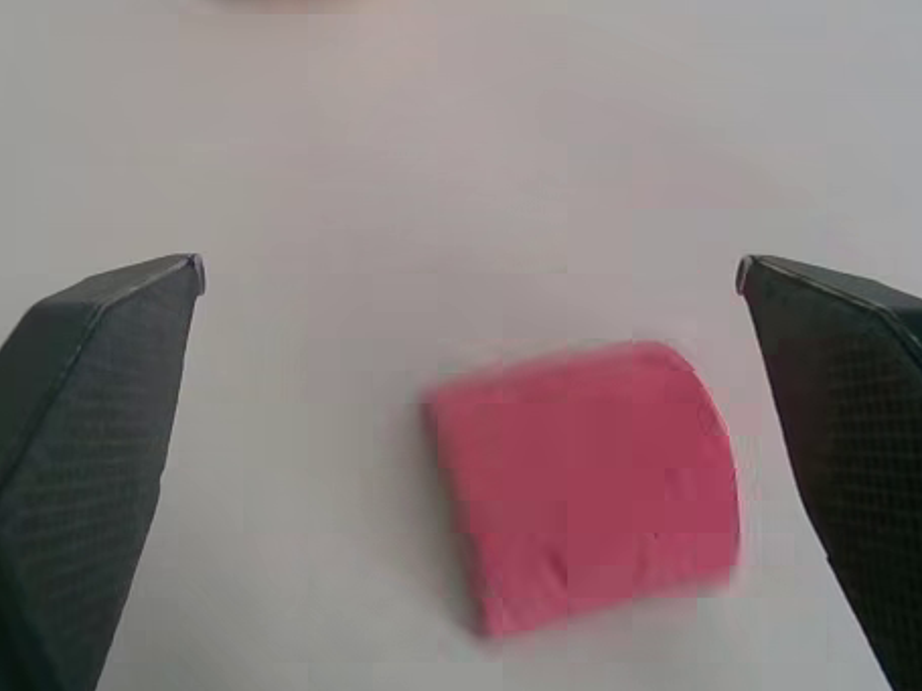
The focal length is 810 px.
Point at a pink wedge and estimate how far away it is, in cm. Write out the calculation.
Pixel: (582, 481)
Edge pixels: (559, 353), (617, 604)
Span in pixels = sqrt((617 - 559)^2 + (604 - 353)^2) = 258 px
Physical span ≈ 4.3 cm
Distance from the camera = focal length * physical span / span in pixels = 810 * 4.3 / 258 = 13.5 cm
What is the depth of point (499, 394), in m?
0.144
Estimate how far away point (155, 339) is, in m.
0.086
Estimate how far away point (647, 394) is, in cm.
14.0
